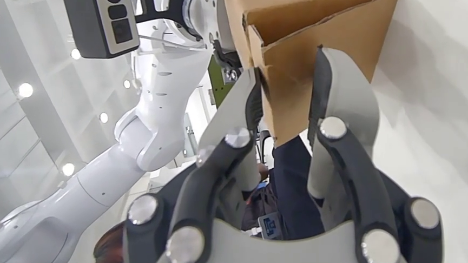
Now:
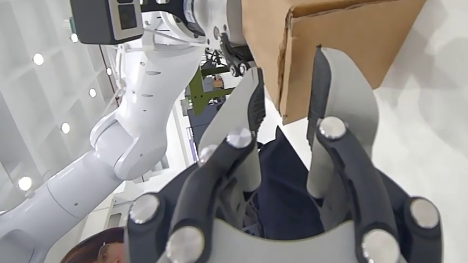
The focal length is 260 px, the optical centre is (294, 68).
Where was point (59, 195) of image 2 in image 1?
[88, 185]
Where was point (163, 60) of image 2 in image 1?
[173, 62]
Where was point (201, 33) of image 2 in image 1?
[201, 38]
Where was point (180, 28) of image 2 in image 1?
[182, 33]
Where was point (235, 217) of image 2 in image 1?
on the gripper
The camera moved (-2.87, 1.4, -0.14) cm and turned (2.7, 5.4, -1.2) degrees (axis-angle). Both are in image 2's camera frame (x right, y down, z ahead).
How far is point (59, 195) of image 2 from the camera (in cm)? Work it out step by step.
In image 1: (88, 185)
Lens distortion: too large to triangulate
Estimated depth: about 40.0 cm
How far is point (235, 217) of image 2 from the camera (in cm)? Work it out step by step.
In image 1: it moves with the camera, so can't triangulate
Estimated depth: about 7.7 cm
